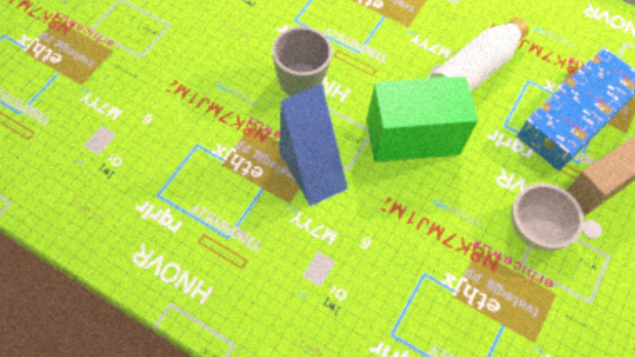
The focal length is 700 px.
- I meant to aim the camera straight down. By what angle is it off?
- 27°
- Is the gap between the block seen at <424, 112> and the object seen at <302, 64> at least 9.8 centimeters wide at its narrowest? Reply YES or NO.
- NO
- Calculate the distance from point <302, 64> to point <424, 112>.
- 19.2 centimeters
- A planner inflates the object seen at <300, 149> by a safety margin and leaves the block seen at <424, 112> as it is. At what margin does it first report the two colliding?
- 4.6 centimeters
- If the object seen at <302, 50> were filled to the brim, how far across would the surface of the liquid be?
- 6.5 centimeters
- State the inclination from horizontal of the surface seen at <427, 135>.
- 90°
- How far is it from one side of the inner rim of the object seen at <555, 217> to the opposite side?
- 7.0 centimeters
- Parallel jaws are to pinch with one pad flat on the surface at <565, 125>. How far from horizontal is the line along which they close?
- 90°
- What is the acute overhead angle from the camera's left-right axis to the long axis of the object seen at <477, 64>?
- 43°
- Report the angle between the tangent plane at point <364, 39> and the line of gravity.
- 90°
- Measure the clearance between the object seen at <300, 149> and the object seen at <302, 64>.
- 4.6 centimeters
